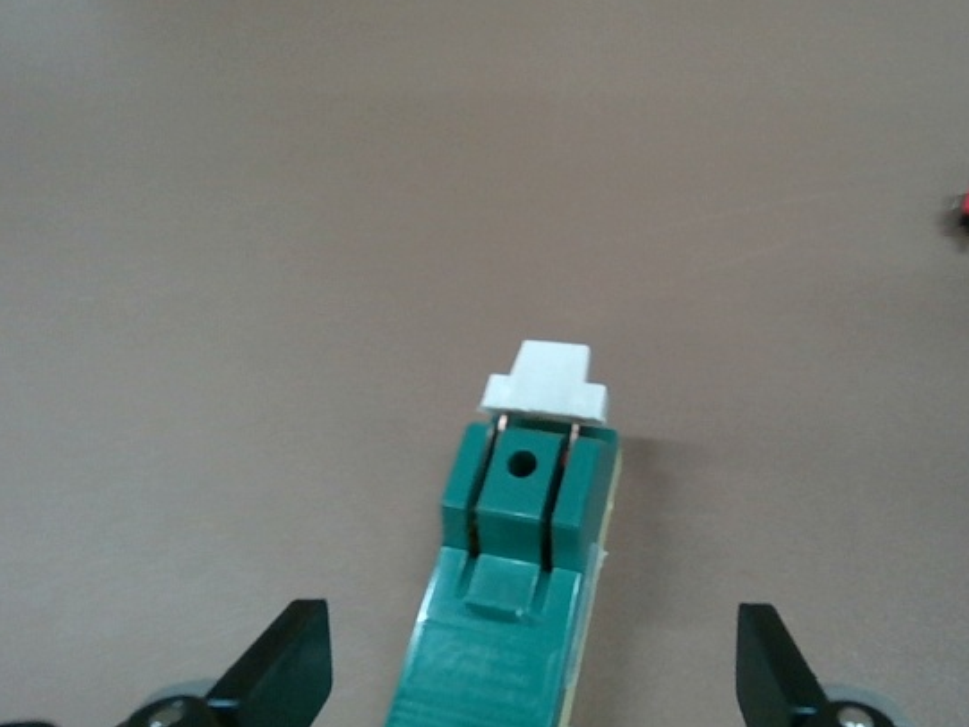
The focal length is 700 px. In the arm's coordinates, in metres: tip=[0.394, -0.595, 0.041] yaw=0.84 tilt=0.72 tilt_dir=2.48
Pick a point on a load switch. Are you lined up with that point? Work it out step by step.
Load switch: at (511, 659)
Spot straight below the gripper: (544, 665)
Error right in the picture ≈ -0.010 m
Error up in the picture ≈ 0.002 m
Picture right, in the arm's axes = (cos(yaw), sin(yaw)) = (cos(0.84), sin(0.84)) = (0.667, 0.745)
Picture up, in the arm's axes = (-sin(yaw), cos(yaw)) = (-0.745, 0.667)
Move = error right × picture right + error up × picture up = -0.010 × (0.667, 0.745) + 0.002 × (-0.745, 0.667) = (-0.008, -0.006) m
Goal = tip + move = (0.394, -0.595) + (-0.008, -0.006) = (0.386, -0.601) m
Length of the move = √((-0.008)² + (-0.006)²) = 0.010 m
Lined up (within 0.02 m)? 0.010 < 0.02, so yes
